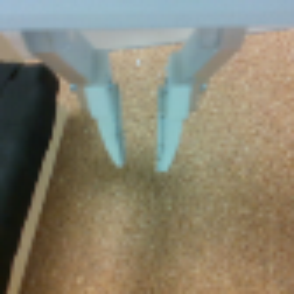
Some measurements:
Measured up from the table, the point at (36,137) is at 15.4cm.
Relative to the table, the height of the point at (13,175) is 15.8cm.
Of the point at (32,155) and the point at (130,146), the point at (32,155) is higher.
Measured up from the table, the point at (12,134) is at 16.2cm.
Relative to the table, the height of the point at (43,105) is 15.5cm.
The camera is 29.9cm above the table.
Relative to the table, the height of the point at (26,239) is 2.1cm.
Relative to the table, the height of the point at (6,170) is 16.1cm.
